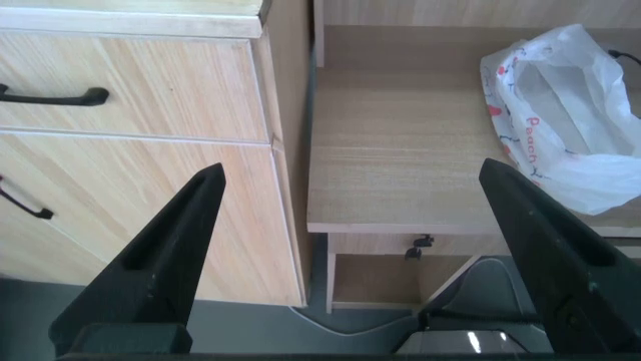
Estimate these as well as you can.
How far is the bag at (556, 114) from me, looking through this camera?
Answer:
0.540 m.
How far would I have to move to get from the spot at pixel (384, 33) to the bag at (556, 114) in a straight line?
Answer:
0.345 m.
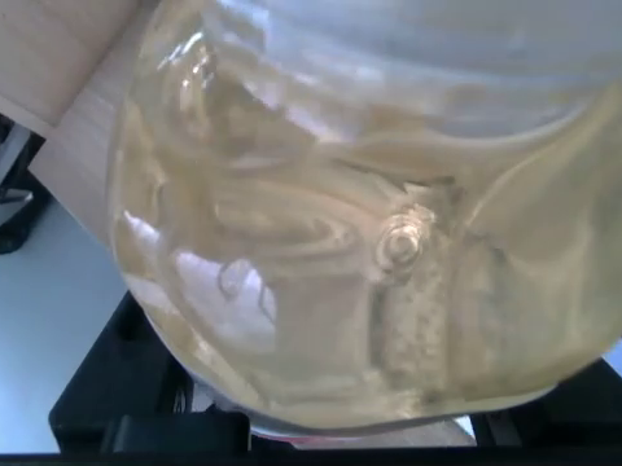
How far is the spot at pixel (83, 176) from me, looking through this camera?
Answer:
0.470 m.
How far would I have to move to get from the spot at pixel (105, 44) to the spot at pixel (73, 43) in a straight line?
Answer:
0.041 m.
